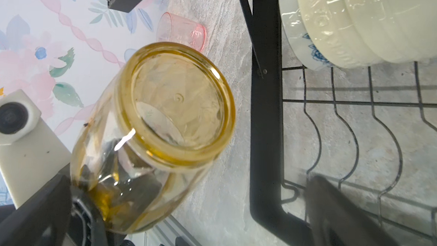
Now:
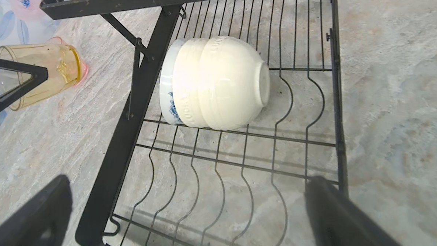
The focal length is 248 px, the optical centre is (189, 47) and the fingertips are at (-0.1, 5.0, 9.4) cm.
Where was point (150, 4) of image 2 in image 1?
out of view
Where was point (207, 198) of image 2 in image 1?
[419, 156]
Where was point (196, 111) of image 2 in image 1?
[358, 49]
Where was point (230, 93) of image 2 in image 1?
out of view
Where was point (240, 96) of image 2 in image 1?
out of view
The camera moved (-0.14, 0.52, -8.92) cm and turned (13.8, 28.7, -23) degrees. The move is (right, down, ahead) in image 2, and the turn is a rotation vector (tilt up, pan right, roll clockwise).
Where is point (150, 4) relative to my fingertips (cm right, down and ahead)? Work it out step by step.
Same point in image 1: out of view, so can't triangulate
Depth: about 19.6 cm
Right of the camera: about -3.1 cm
Down from the camera: about -3.2 cm
Offset = (right, down, depth) - fingertips = (-3.1, -3.2, 19.6) - (-0.1, 5.0, 9.4) = (-3.0, -8.2, 10.2) cm
Between the fingers? no
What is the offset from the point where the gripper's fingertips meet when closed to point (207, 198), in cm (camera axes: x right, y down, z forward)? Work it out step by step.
Same point in image 1: (419, 156)
Lens distortion: small, but non-square pixels can throw off triangulation
Depth: about 32.3 cm
Right of the camera: about 2.5 cm
Down from the camera: about 18.3 cm
Offset = (right, down, depth) - fingertips = (2.5, 18.3, 32.3) - (-0.1, 5.0, 9.4) = (2.6, 13.3, 22.9) cm
Between the fingers? no
